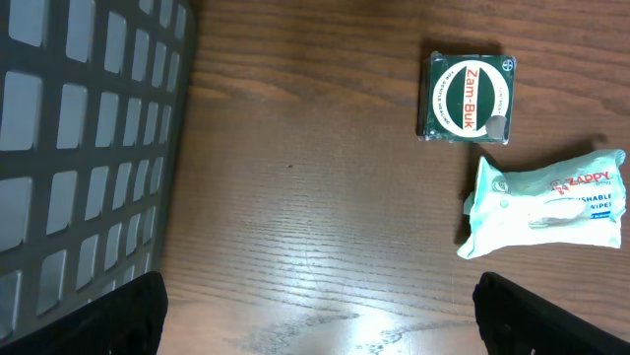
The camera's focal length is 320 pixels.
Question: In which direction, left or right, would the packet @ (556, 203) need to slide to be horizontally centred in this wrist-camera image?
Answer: left

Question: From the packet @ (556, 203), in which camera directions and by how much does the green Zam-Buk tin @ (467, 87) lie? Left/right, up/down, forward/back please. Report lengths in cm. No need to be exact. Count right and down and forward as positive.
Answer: -6, -8, 1

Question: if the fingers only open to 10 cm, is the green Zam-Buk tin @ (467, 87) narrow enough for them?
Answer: Yes.

